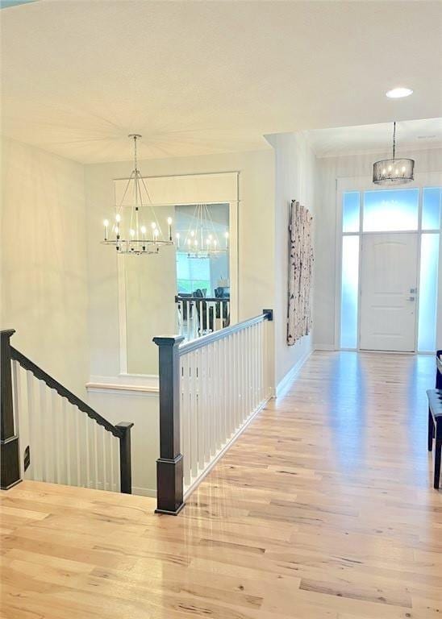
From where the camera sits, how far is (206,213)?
328 inches

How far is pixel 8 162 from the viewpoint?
4.32m

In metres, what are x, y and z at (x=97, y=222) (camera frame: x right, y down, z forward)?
(-1.42, -1.01, 5.55)

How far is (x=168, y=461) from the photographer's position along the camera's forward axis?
271 centimetres

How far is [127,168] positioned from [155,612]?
452cm

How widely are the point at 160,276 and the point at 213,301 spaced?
0.99 metres

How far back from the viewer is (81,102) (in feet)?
11.2

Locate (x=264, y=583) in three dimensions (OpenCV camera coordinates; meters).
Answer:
(0.19, 1.19, 2.09)

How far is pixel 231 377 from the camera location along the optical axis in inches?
151

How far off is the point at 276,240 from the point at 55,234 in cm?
230

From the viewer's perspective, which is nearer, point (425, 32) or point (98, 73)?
point (425, 32)

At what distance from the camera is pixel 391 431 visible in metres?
4.10

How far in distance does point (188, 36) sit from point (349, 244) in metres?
6.18

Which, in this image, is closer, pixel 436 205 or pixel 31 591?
pixel 31 591

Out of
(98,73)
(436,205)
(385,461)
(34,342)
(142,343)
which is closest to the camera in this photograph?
(98,73)

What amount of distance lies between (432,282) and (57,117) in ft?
20.4

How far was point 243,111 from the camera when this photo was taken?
3617 mm

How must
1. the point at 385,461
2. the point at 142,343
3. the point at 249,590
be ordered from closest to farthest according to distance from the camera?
the point at 249,590, the point at 385,461, the point at 142,343

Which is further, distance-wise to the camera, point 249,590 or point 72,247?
point 72,247

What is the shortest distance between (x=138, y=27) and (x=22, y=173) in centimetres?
260

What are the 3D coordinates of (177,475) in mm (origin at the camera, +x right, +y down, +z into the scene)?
(-248, 941, 2723)

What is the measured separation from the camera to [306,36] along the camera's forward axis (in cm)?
242

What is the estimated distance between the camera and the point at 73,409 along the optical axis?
4.02m
